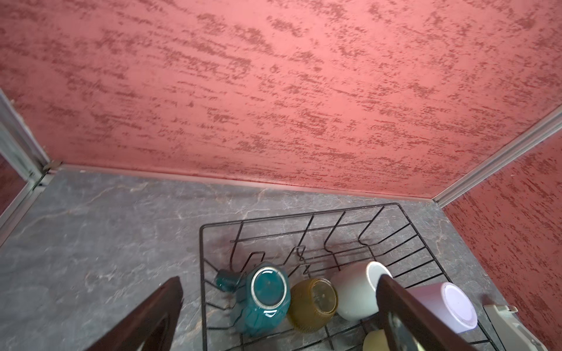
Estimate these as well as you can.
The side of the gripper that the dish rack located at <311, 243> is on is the right.
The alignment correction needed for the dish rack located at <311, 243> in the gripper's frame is 7.8 centimeters to the right and 26.6 centimeters down.
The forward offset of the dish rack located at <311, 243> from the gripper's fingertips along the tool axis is 29.1 centimeters.
